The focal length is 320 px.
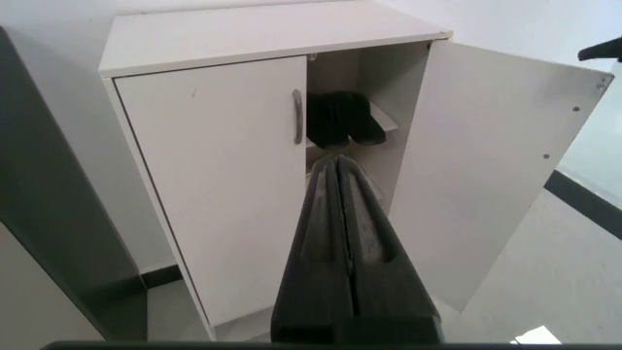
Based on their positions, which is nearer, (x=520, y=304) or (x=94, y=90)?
(x=94, y=90)

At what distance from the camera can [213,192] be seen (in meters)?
0.458

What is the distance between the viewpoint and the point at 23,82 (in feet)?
1.542

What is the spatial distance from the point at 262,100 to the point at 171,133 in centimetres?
11.9

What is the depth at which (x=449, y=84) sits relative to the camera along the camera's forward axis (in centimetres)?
45.7

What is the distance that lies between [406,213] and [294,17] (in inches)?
16.08

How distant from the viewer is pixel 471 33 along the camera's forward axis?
739 millimetres

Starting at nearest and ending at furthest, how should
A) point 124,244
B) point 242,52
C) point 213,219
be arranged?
point 242,52 → point 213,219 → point 124,244

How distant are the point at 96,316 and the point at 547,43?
1214mm

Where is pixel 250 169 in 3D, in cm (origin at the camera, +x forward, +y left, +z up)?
(45.6, 8.4, 1.5)

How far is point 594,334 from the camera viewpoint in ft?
2.643

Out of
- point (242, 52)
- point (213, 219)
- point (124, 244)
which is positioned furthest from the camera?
point (124, 244)

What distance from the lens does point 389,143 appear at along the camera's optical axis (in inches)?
23.98

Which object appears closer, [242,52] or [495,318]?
[242,52]

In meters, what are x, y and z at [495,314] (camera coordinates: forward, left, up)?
(0.820, -0.486, -0.351)

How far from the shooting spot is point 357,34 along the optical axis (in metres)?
0.418

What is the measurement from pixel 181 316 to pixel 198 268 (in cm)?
31.7

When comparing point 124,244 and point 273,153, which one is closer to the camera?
point 273,153

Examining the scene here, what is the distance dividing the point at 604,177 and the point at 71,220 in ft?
5.111

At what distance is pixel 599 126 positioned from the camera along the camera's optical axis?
1.070 meters

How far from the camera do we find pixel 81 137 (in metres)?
0.570

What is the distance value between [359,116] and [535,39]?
617mm

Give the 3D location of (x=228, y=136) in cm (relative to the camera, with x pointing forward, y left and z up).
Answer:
(41.5, 10.5, 5.7)
